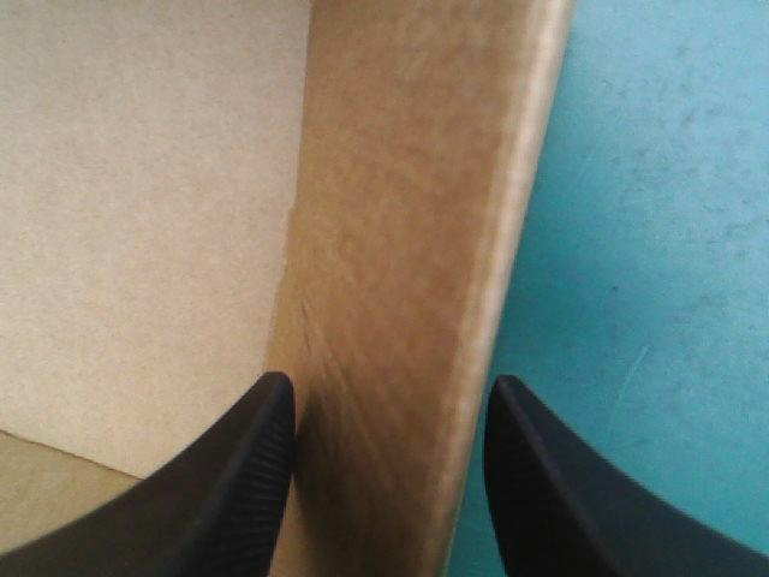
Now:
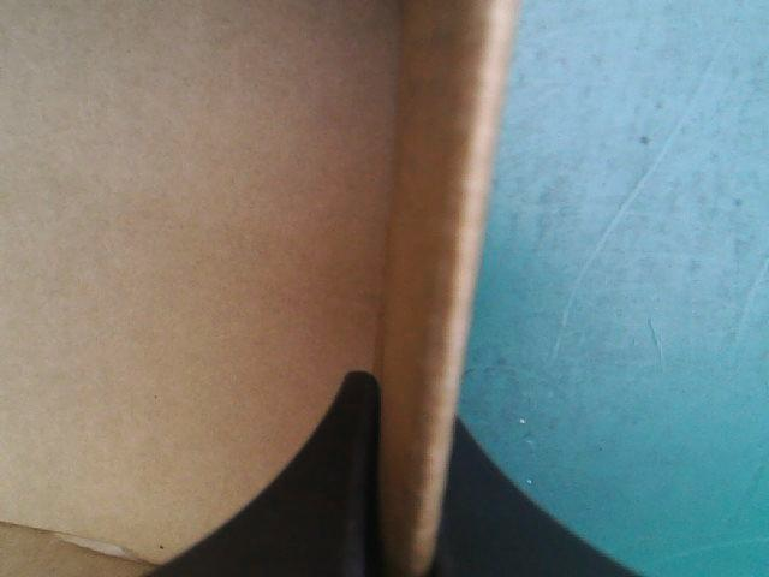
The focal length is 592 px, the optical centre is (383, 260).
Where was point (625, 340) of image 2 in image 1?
hidden
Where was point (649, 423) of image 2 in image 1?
hidden
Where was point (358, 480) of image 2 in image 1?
on the gripper
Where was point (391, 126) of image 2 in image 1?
[283, 186]
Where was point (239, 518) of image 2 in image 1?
on the gripper
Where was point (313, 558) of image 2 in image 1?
on the gripper
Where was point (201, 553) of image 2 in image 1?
on the gripper
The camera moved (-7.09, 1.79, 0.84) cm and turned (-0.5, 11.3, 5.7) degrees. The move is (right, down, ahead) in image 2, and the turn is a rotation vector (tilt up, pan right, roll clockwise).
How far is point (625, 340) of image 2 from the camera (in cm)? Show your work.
Same point in image 1: hidden, so can't triangulate
Depth ≈ 18.1 cm
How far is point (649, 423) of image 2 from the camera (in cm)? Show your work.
Same point in image 1: hidden, so can't triangulate
Depth ≈ 18.5 cm
